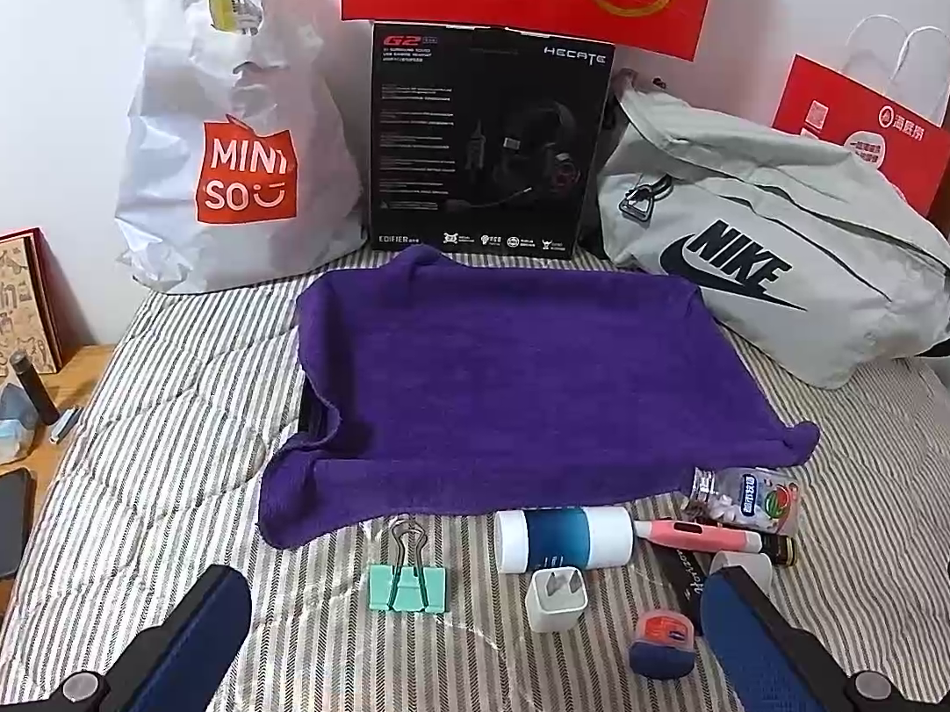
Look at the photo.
Input: Is the blue-orange tape measure's pixel x-coordinate greater than half the image width?
(A) yes (B) no
Output: A
Input: Turned a quarter turn counterclockwise, would the blue-and-white tube sit above the green binder clip in the picture?
(A) yes (B) no
Output: A
Input: Suppose a robot labels objects in order along a horizontal pass, and the green binder clip gets a later label than the white charger plug. Did it start at the right or left?
(A) right (B) left
Output: A
